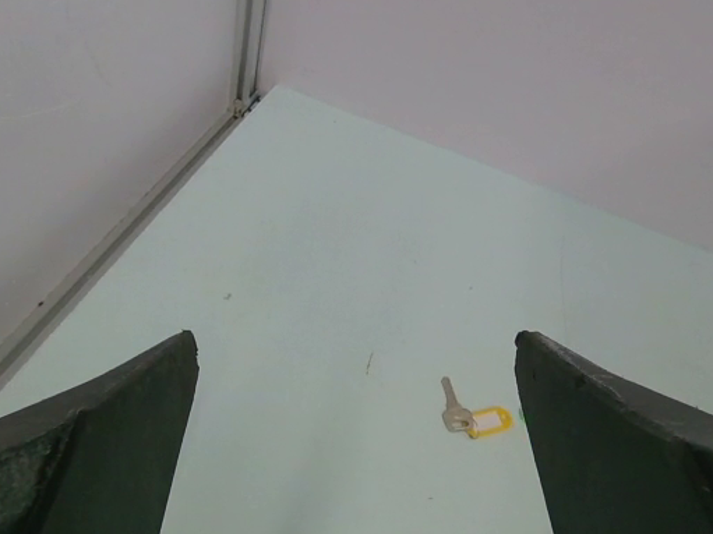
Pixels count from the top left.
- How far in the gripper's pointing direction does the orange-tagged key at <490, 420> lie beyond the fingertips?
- 12.6 centimetres
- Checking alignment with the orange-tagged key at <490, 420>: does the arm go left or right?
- right
